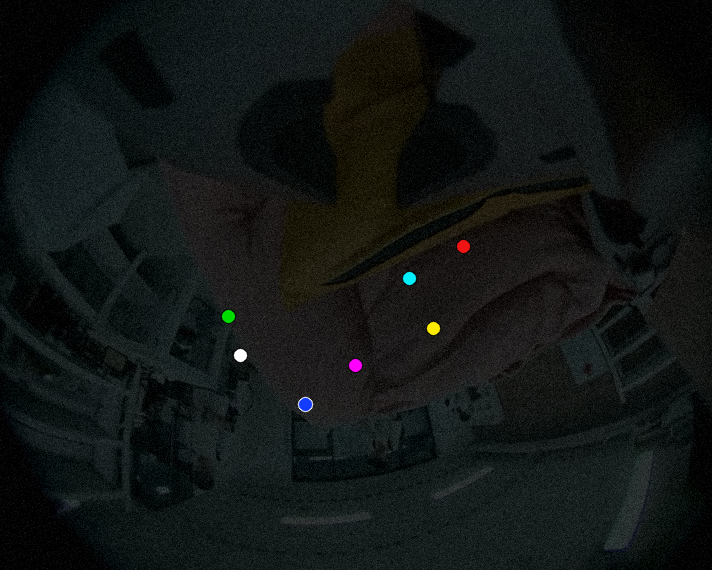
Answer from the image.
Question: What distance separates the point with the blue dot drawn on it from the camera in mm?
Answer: roughly 186 millimeters

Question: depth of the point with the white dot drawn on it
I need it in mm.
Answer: roughly 2320 millimeters

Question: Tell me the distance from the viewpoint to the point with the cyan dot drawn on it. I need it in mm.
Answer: roughly 201 millimeters

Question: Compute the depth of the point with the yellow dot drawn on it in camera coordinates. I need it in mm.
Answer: roughly 179 millimeters

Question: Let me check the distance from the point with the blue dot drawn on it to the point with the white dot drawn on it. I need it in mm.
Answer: roughly 3091 millimeters

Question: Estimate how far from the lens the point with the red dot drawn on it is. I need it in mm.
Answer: roughly 177 millimeters

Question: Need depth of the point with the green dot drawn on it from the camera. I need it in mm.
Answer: roughly 169 millimeters

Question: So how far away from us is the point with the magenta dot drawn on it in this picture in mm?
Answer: roughly 204 millimeters

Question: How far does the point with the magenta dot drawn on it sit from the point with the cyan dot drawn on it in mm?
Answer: roughly 130 millimeters

